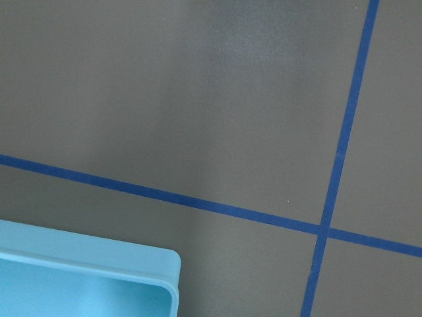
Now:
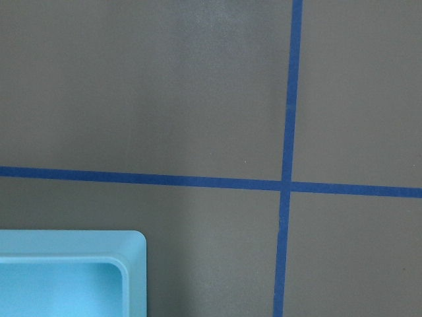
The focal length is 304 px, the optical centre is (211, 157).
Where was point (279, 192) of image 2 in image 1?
[316, 236]
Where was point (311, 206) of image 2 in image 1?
[345, 255]
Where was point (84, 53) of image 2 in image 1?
[152, 74]
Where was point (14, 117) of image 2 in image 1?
[76, 123]
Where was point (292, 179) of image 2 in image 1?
[331, 226]
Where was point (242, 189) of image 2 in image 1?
[280, 227]
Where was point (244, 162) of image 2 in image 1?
[287, 201]
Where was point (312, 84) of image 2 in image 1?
[364, 137]
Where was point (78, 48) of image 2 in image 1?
[147, 69]
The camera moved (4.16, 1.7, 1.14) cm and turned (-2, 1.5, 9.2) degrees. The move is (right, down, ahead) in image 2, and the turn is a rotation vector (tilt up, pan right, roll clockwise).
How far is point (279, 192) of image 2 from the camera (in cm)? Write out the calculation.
In image 1: (316, 236)
Lens distortion: small
With the camera's turn undone = (316, 236) rotated by (2, -1.5, -9.2) degrees = (317, 207)
Parallax in x = 317 − 279 = 38 px
Pixels from centre = 317 − 211 = 106 px
Depth = (focal length × move right − pixels from centre × move ahead) ÷ parallax = (304 × 4.16 − 106 × 1.14) ÷ 38 = (1264.64 − 120.84) ÷ 38 = 1143.8 ÷ 38 = 30.1 cm
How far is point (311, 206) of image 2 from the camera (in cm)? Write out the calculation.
In image 1: (345, 255)
Lens distortion: small
With the camera's turn undone = (345, 255) rotated by (2, -1.5, -9.2) degrees = (347, 221)
Parallax in x = 347 − 311 = 36 px
Pixels from centre = 347 − 211 = 136 px
Depth = (focal length × move right − pixels from centre × move ahead) ÷ parallax = (304 × 4.16 − 136 × 1.14) ÷ 36 = (1264.64 − 155.04) ÷ 36 = 1109.6 ÷ 36 = 30.8 cm
